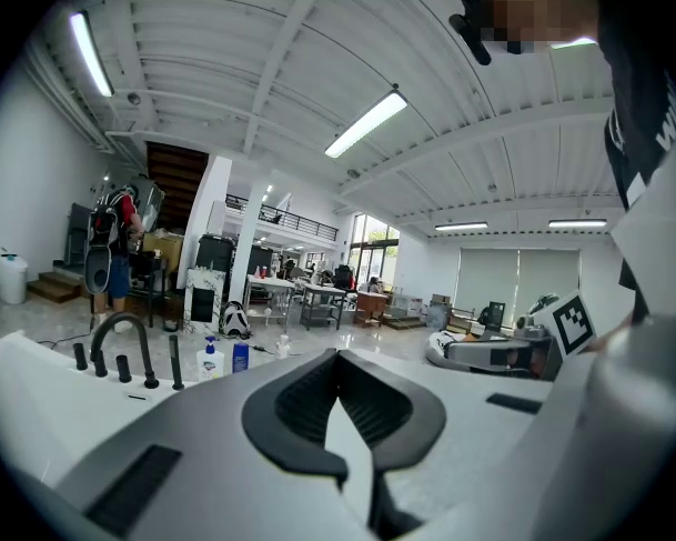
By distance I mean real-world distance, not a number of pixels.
Distance, the spot at column 425, row 153 to the spot at column 390, row 163?
approx. 1.9 ft

I wonder if the spot at column 361, row 259 is further away from the camera than the spot at column 190, row 201. (yes/no)
yes

Is the spot at column 379, row 334 out past 20 ft from the camera? (yes/no)
no

Is the distance from the camera to the spot at column 390, row 163 greater than the distance to the spot at column 334, row 180? (yes/no)
no

Out of the spot at column 260, row 287 and the spot at column 425, row 153, which is closer in?
the spot at column 425, row 153

Checking: how far is the spot at column 260, row 287 from the spot at column 190, row 201?
approx. 8.7 ft

